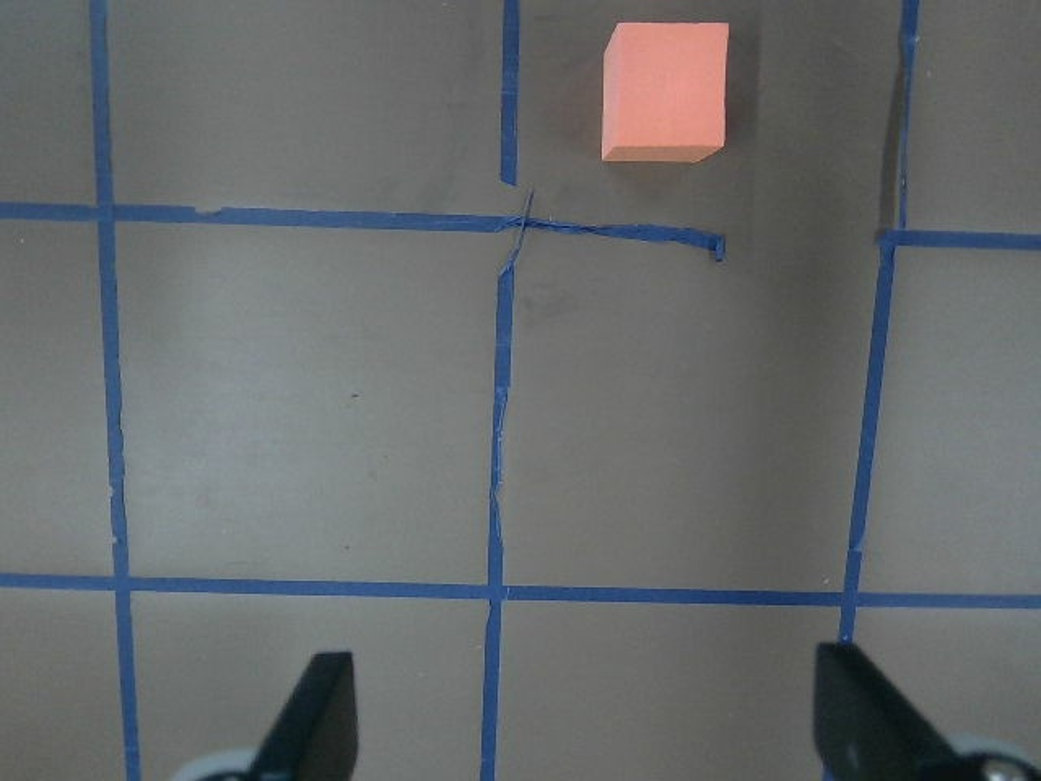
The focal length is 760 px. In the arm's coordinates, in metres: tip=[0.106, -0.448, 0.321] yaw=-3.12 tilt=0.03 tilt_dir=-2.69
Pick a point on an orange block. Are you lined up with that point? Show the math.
Orange block: pixel (662, 69)
Where the gripper would land: (533, 434)
Offset right in the image ≈ 0.071 m
Offset up in the image ≈ 0.206 m
Image right, in the arm's axes = (cos(yaw), sin(yaw)) = (cos(-3.12), sin(-3.12)) = (-1.000, -0.022)
Image up, in the arm's axes = (-sin(yaw), cos(yaw)) = (0.022, -1.000)
Move = offset right · image right + offset up · image up = 0.071 · (-1.000, -0.022) + 0.206 · (0.022, -1.000) = (-0.066, -0.208) m
Target = tip + move = (0.106, -0.448) + (-0.066, -0.208) = (0.040, -0.656) m
Distance to move = √((-0.066)² + (-0.208)²) = 0.218 m
Lined up (within 0.02 m)? 0.218 ≥ 0.02, so no
